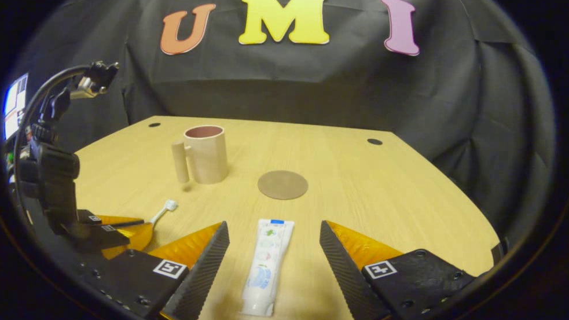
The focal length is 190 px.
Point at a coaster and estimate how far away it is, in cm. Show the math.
Location: (283, 185)
Edge pixels: (257, 185), (308, 185)
Size in pixels = 308 - 257 = 51 px
Real size ~ 9.2 cm
Distance = focal length * real size / size in pixels = 190 * 9.2 / 51 = 34.3 cm
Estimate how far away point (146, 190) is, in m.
0.276
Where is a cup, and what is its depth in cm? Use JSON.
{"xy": [204, 154], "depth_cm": 29.9}
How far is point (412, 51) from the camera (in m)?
0.489
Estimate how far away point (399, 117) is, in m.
0.627
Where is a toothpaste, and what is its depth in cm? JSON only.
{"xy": [266, 266], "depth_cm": 15.2}
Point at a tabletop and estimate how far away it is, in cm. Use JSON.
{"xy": [398, 188], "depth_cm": 31.1}
